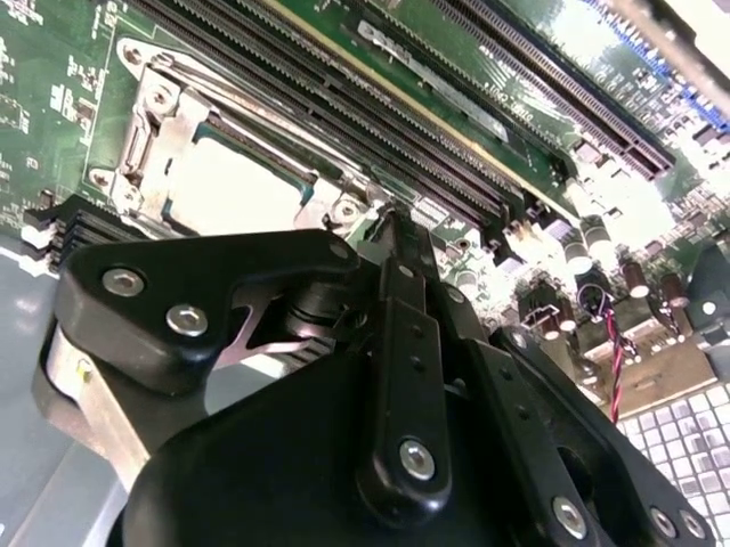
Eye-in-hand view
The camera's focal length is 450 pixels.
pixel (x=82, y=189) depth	0.179 metres
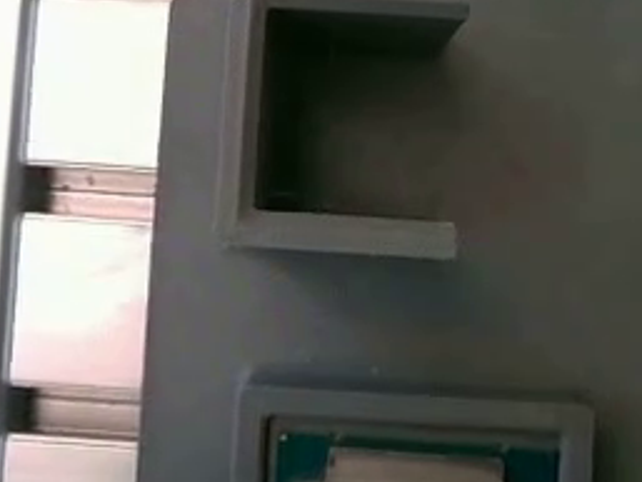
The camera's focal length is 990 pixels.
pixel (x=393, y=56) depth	0.171 metres
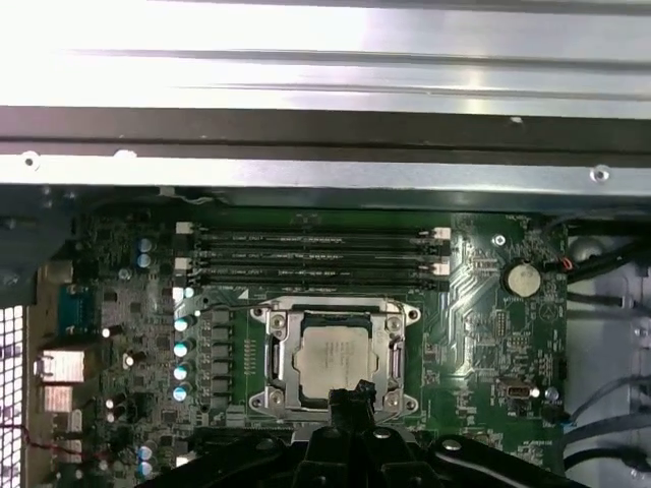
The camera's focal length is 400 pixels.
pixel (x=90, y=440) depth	0.239 metres
